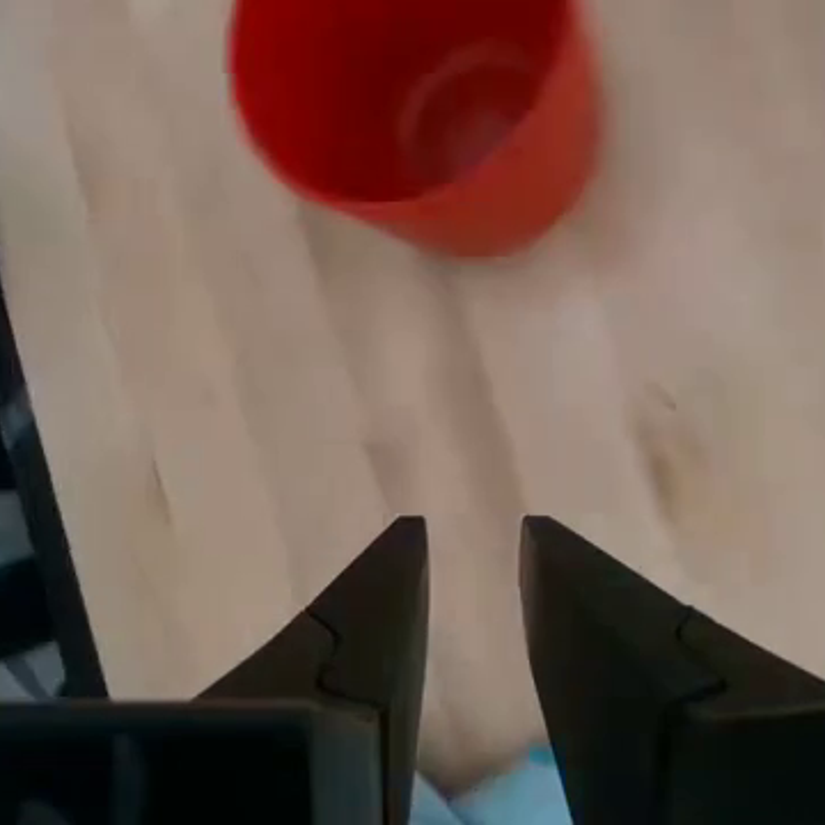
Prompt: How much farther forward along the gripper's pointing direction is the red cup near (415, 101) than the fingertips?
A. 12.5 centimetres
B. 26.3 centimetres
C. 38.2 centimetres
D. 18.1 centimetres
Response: D.

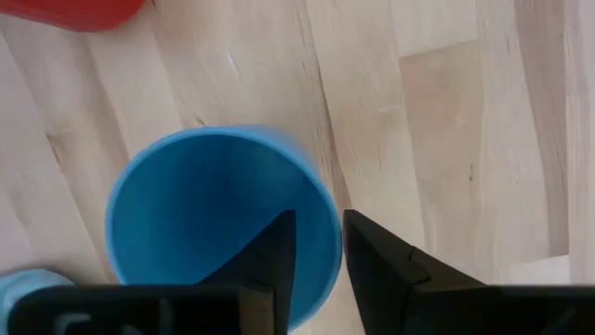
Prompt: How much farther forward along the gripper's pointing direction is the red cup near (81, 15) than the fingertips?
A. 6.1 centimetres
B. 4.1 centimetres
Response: A.

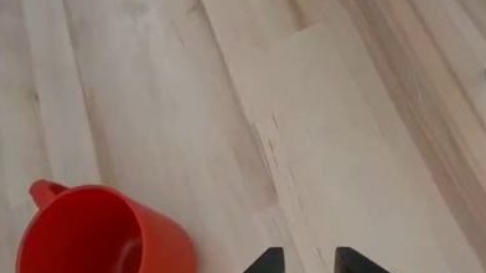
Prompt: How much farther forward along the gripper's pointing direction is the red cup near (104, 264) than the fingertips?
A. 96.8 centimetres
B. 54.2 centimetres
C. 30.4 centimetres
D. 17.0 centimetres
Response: D.

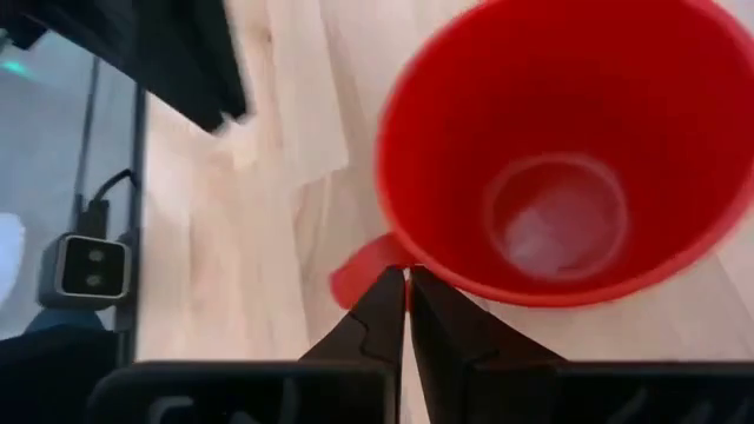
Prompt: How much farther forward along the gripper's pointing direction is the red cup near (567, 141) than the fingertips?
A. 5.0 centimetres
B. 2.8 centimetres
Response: A.

